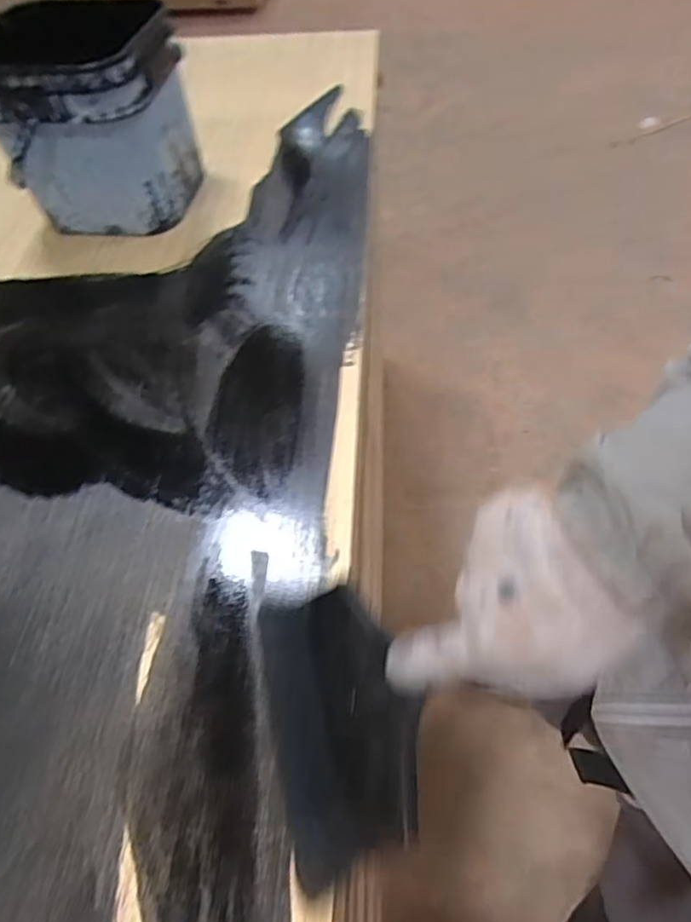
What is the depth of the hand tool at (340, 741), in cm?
38.3
